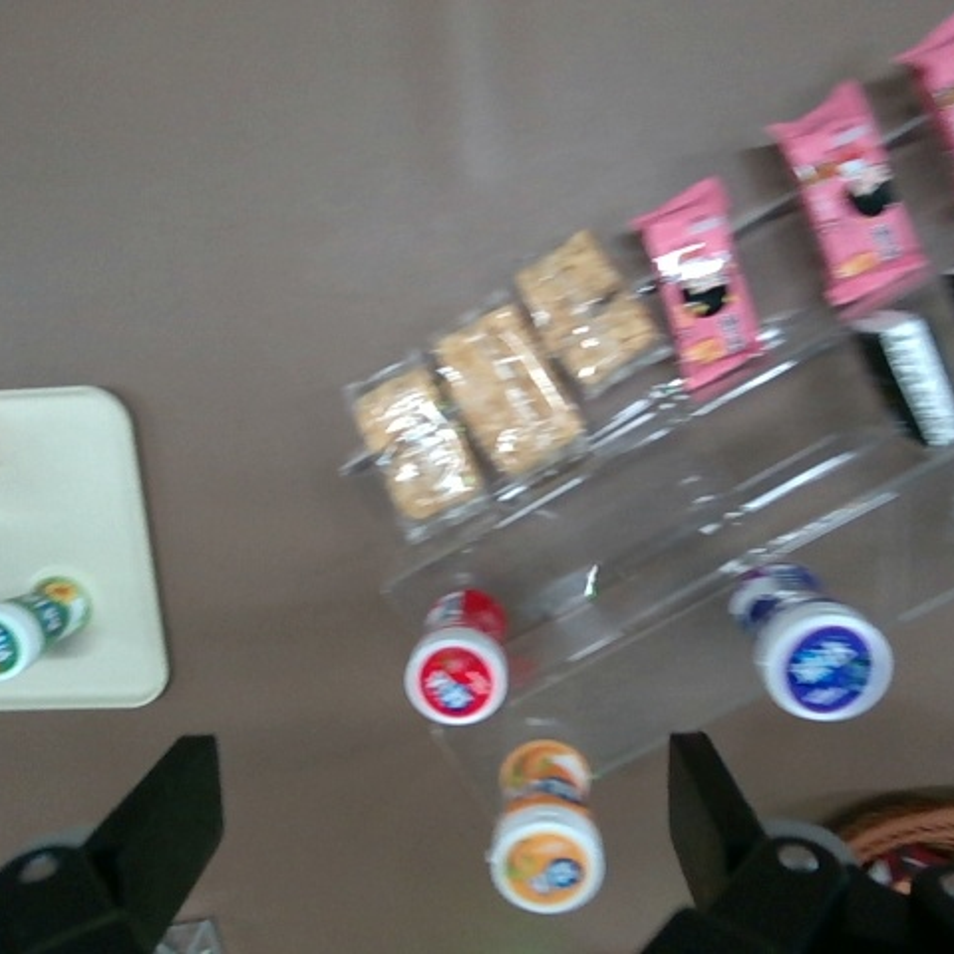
For alignment with the orange-lidded bottle seen at (x=547, y=851), the direction of travel is right.
In the gripper's frame, the orange-lidded bottle seen at (x=547, y=851)'s up/down displacement from the approach line is 164 mm down.
Looking down the gripper's axis, the fingertips are behind the orange-lidded bottle seen at (x=547, y=851) by 211 mm.
